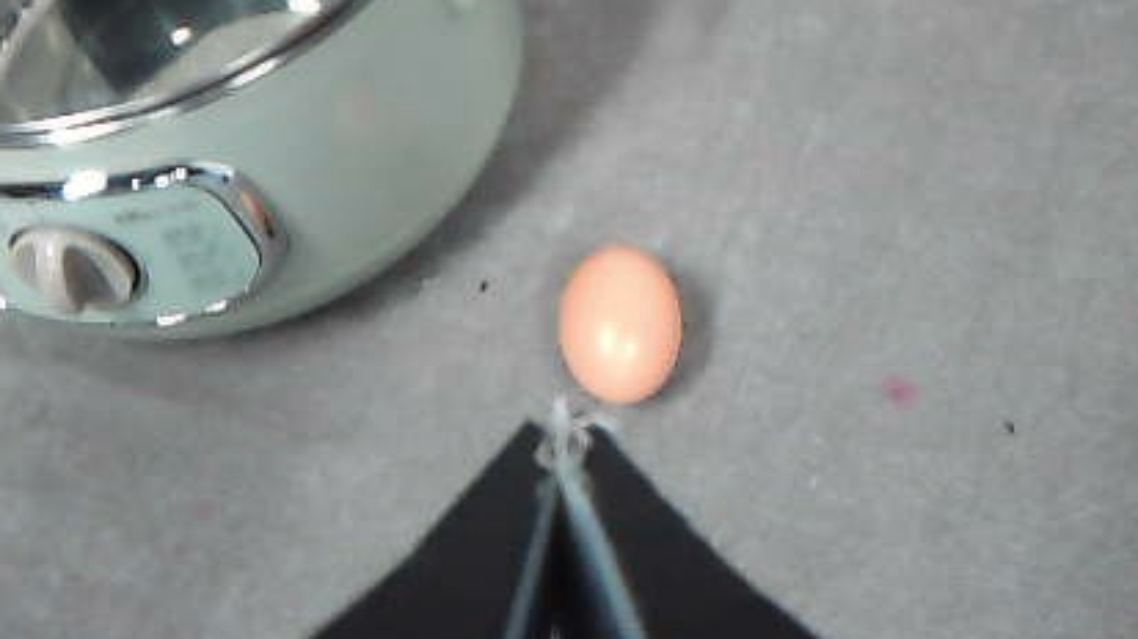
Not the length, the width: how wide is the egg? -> about 0.043 m
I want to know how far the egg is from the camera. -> about 0.414 m
